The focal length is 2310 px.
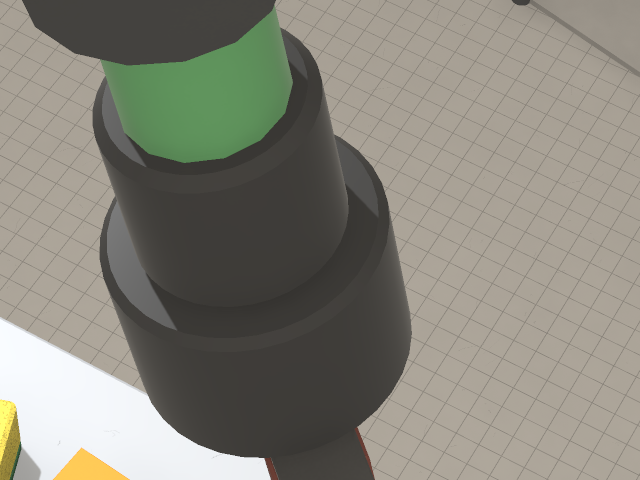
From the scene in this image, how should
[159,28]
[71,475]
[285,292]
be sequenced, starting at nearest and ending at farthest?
1. [159,28]
2. [285,292]
3. [71,475]

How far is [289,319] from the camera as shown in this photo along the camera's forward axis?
0.557 m

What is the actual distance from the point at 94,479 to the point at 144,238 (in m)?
0.431

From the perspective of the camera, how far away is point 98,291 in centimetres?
209.6

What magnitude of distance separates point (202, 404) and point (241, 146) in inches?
3.32

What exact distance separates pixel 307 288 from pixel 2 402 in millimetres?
448

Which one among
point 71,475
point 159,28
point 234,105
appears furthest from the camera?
point 71,475

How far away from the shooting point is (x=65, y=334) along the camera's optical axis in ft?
6.788

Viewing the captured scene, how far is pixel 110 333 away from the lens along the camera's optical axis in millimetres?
2071

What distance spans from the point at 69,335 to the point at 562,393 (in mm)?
443

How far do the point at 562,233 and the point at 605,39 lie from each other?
23.6cm

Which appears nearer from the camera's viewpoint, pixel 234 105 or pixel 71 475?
pixel 234 105

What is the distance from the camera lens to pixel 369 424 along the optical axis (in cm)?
202.8

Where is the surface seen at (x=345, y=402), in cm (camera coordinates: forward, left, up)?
(58.6, -0.6, -4.1)

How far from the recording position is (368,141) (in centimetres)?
220.4

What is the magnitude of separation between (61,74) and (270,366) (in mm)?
1701

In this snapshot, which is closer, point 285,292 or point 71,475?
point 285,292

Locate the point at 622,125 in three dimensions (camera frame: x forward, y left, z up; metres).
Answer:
(2.227, -0.292, 0.110)

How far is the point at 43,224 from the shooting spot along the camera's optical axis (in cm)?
213.6

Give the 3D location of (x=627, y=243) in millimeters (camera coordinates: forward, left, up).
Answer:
(2149, -286, -3)

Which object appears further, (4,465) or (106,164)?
(4,465)

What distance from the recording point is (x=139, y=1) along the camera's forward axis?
1.546ft

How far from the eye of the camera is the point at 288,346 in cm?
55.8
